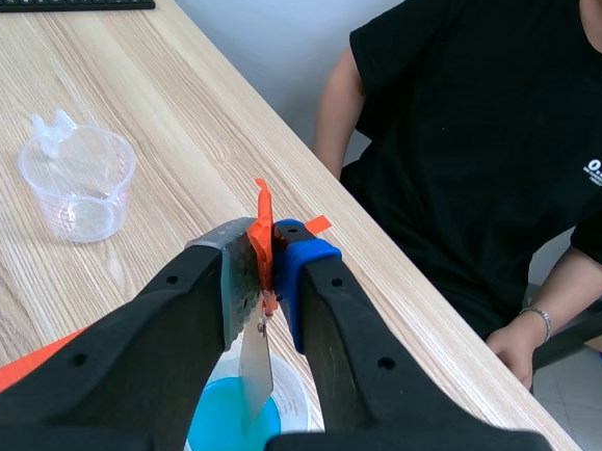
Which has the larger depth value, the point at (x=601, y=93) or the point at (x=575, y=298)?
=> The point at (x=575, y=298)
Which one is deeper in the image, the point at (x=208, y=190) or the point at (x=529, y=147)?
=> The point at (x=529, y=147)
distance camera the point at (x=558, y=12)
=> 52.9 cm
